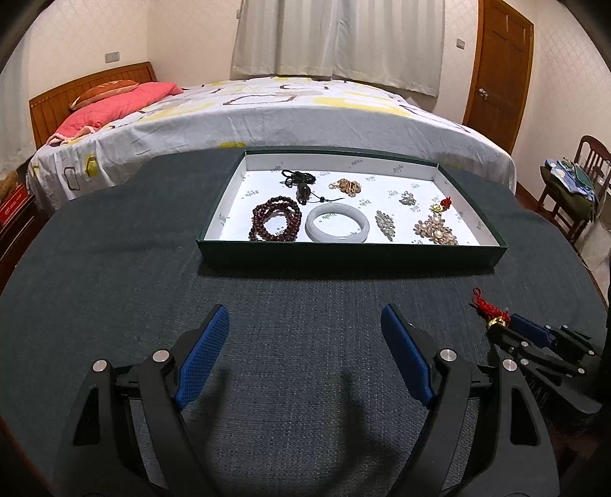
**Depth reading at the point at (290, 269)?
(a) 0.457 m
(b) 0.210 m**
b

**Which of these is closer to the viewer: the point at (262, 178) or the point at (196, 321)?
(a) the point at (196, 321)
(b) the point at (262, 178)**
a

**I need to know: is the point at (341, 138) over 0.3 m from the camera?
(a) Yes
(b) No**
a

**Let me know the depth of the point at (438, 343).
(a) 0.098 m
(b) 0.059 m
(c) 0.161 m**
c

